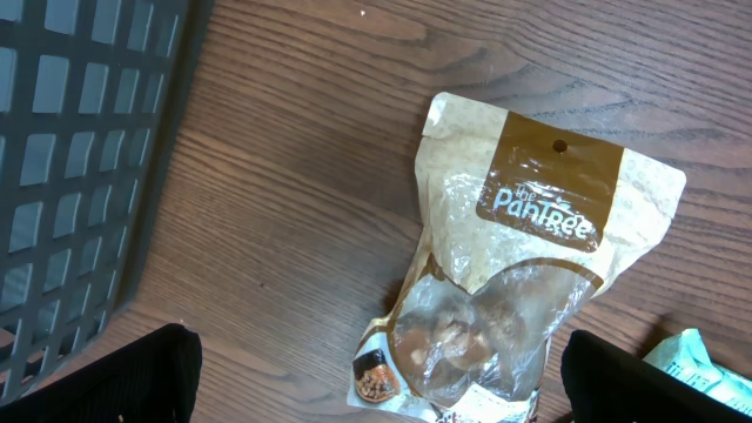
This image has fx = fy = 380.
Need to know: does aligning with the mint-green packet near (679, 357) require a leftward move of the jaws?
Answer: No
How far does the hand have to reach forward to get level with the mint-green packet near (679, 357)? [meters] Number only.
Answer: 0.094
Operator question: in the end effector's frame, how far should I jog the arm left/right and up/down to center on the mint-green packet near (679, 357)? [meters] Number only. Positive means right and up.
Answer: 0.180, -0.105
